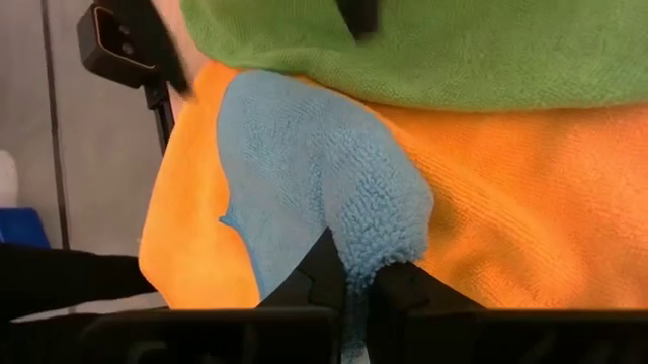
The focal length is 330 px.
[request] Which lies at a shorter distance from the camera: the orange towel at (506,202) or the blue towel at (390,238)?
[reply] The blue towel sits closer.
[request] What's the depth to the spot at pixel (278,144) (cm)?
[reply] About 15.4cm.
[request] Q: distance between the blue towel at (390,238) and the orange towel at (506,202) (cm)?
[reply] The distance is about 8.7cm.
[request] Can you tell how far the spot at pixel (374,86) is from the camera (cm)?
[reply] Roughly 17.4cm.
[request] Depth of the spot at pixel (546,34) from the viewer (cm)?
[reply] 14.2cm from the camera.
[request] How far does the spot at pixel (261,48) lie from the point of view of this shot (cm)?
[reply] It's about 19.5cm away.
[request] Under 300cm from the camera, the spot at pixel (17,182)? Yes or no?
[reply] yes
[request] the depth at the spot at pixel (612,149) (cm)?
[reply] Around 13.2cm.
